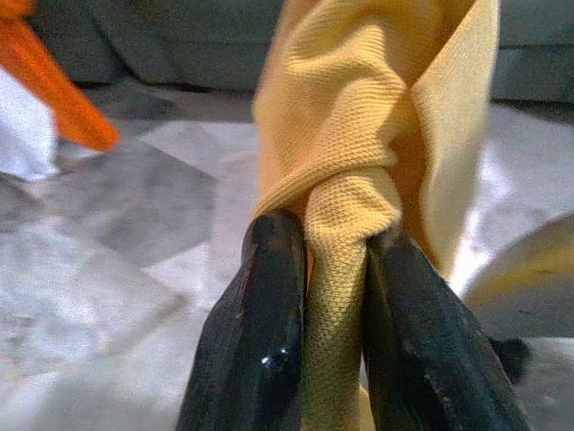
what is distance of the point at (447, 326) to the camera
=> About 6.0 centimetres
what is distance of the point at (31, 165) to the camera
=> About 89.5 centimetres
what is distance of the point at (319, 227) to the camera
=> About 7.6 centimetres
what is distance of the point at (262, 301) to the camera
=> About 6.1 centimetres
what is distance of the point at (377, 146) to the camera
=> About 8.0 centimetres
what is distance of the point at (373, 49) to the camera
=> About 8.9 centimetres
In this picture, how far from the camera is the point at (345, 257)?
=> About 7.3 centimetres
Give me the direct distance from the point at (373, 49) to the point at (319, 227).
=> About 4.4 centimetres
